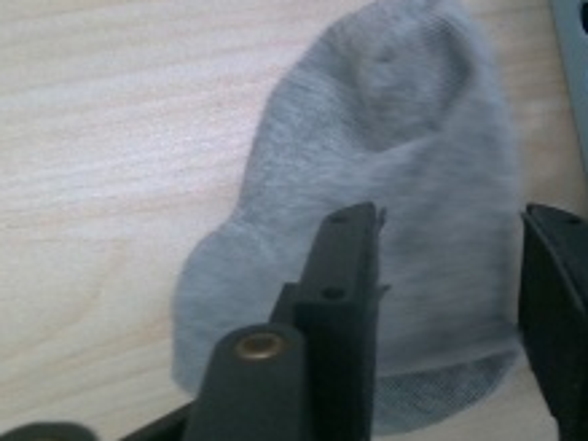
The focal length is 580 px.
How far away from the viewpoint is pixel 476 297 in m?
0.154

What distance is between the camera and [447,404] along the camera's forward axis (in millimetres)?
163

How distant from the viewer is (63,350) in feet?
0.555

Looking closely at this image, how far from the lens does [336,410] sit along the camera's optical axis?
7.6 centimetres

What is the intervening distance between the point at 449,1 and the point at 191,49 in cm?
7.4

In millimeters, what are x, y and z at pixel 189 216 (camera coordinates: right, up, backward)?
(-28, 1, -168)

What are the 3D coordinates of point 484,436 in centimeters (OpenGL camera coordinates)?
(5.6, -6.4, -16.6)

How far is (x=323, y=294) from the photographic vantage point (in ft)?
0.254

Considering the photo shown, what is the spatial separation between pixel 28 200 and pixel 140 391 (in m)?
0.059

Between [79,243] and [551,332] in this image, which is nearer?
[551,332]

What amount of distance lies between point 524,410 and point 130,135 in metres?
0.138

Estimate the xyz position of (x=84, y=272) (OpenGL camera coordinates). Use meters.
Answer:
(-0.055, -0.014, -0.169)

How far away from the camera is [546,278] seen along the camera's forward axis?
0.086m

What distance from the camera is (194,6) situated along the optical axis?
167mm

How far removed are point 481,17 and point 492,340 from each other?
9.3 cm

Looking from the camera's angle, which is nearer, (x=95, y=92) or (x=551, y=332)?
(x=551, y=332)

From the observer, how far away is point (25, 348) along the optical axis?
0.169 m

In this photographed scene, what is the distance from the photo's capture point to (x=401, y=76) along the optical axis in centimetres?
15.8

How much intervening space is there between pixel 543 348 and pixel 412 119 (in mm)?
86
